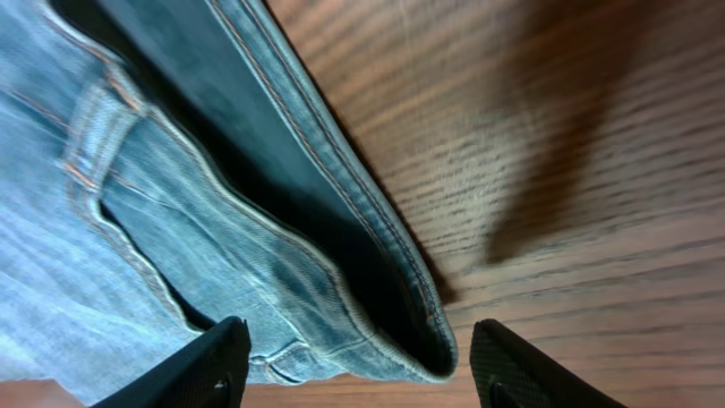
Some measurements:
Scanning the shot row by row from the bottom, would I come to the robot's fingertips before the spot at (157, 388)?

No.

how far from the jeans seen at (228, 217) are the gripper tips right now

51 mm.

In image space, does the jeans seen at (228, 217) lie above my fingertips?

Yes.

